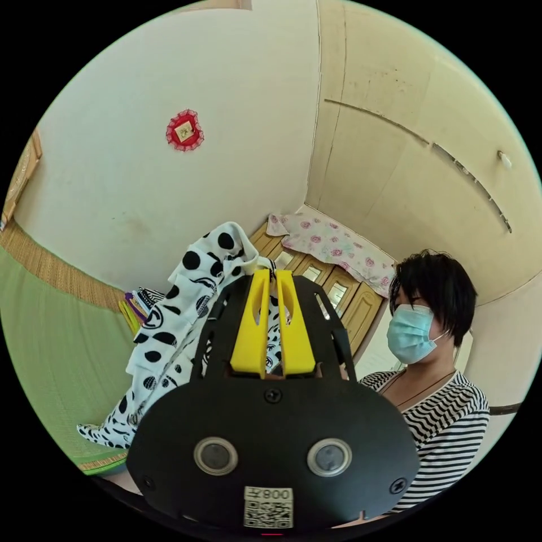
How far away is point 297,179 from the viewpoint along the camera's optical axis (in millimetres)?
1971

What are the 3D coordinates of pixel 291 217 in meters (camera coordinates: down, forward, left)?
(-0.758, 1.956, -0.231)

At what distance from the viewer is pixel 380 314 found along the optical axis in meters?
1.45

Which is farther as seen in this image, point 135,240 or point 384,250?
point 384,250

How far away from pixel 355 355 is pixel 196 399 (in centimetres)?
173.2

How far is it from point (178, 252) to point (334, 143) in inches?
79.14

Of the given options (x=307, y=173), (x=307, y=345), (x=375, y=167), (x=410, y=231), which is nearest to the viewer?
(x=307, y=345)

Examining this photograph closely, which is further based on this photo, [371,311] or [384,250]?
[384,250]

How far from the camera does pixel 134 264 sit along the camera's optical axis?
0.82m

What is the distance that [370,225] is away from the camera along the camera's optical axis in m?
2.03

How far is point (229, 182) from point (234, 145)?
312 millimetres

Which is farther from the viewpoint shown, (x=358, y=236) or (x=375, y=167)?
(x=358, y=236)

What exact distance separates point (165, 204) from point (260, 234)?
120.7cm

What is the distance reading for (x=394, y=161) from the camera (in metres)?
1.05

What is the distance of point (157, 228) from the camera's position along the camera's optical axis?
857 mm

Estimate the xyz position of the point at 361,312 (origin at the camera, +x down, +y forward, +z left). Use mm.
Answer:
(380, 1503, -930)

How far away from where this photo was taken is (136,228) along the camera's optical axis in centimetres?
72.0

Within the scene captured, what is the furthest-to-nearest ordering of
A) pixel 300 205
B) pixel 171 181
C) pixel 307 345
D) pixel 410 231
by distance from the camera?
pixel 300 205
pixel 410 231
pixel 171 181
pixel 307 345

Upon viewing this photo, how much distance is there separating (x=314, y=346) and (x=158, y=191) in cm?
109.9

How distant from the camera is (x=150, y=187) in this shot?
65.9 cm

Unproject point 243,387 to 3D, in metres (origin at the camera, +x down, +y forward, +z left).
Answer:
(0.041, 0.049, 0.011)

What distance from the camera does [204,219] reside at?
1185 mm

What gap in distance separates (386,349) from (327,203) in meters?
2.17
